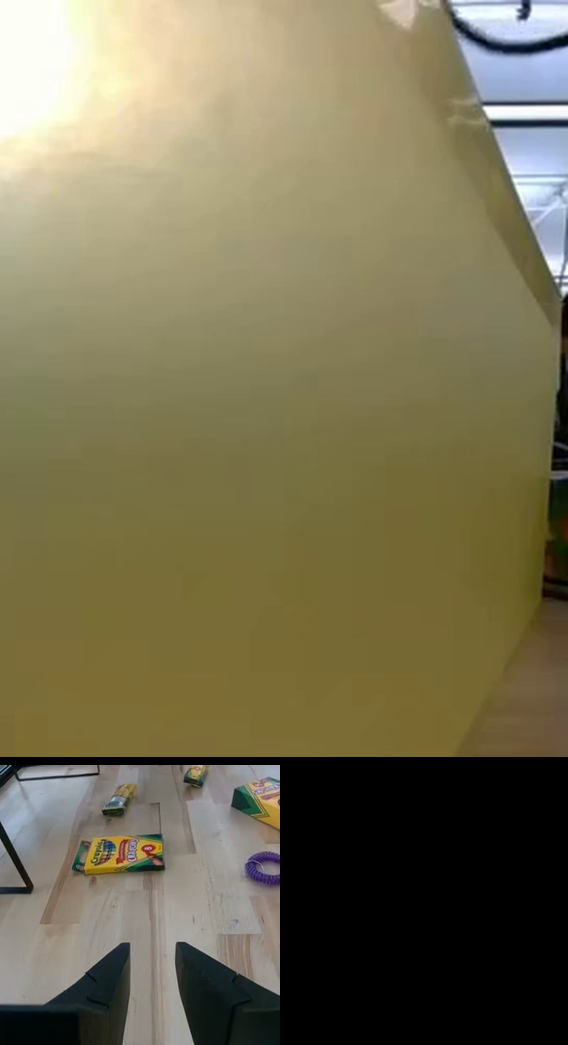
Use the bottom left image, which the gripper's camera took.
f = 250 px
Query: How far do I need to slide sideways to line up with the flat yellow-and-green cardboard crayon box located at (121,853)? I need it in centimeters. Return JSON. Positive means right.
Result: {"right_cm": -2.5}
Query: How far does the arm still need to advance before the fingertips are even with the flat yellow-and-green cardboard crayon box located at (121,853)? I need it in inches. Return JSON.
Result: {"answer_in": 9.0}
